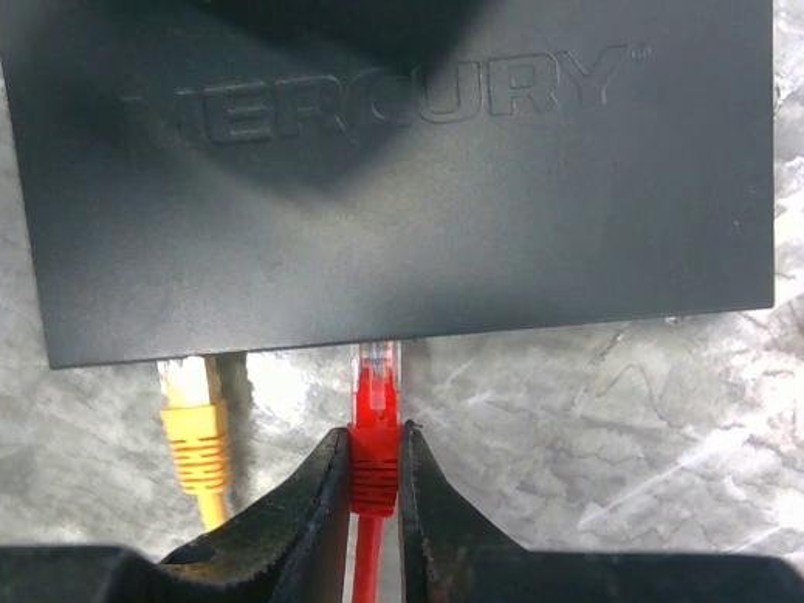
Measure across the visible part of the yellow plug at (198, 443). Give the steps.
Real span ~ 1.3 cm
Opposite edges: (171, 445), (227, 441)
Span in pixels = sqrt((227 - 171)**2 + (445 - 441)**2) = 56 px
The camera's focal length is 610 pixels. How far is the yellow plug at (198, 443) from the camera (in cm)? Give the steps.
Depth = focal length * real span / span in pixels = 610 * 1.3 / 56 = 14.2 cm
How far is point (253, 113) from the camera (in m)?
0.125
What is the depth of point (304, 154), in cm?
12.6
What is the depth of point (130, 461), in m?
0.164
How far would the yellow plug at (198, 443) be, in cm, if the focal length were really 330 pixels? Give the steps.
Depth = focal length * real span / span in pixels = 330 * 1.3 / 56 = 7.7 cm
